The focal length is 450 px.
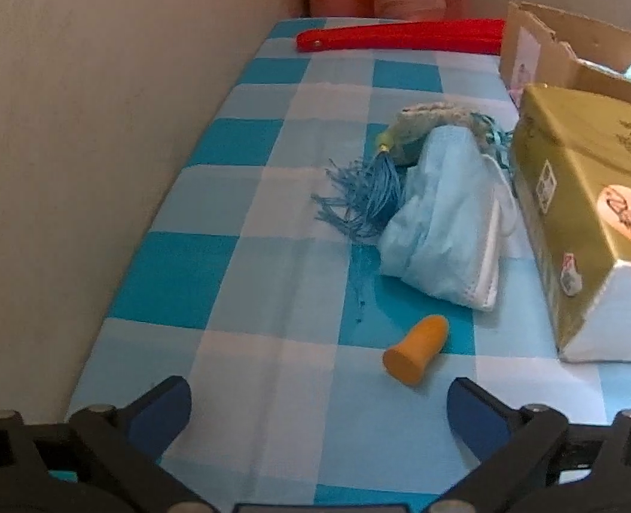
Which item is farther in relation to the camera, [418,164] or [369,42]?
[369,42]

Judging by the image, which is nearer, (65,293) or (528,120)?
(65,293)

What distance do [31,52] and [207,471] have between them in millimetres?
162

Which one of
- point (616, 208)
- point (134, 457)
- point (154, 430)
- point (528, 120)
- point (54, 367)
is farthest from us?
point (528, 120)

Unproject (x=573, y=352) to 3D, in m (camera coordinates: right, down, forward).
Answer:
(0.102, 0.037, 0.152)

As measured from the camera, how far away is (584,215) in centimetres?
14.3

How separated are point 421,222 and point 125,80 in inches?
6.00

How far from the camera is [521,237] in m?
0.208

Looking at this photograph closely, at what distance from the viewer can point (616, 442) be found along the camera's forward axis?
0.227 ft

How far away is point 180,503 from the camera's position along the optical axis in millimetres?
62

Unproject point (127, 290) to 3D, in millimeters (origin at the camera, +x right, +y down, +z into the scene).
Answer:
(-90, 15, 200)

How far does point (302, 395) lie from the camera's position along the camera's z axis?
0.521 feet

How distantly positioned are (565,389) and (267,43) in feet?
1.273

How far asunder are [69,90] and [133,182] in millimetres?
68

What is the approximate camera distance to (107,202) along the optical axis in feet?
0.622

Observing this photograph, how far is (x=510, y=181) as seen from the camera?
0.769 ft

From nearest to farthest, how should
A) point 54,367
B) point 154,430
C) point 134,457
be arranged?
point 134,457 < point 154,430 < point 54,367

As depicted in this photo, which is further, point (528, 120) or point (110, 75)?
point (528, 120)

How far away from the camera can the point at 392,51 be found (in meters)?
0.376

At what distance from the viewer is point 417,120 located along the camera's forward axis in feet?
0.694

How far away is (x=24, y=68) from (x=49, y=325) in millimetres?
98

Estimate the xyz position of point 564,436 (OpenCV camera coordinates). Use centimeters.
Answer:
(5.4, 3.8, 7.9)

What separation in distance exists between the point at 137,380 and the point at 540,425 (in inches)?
5.77
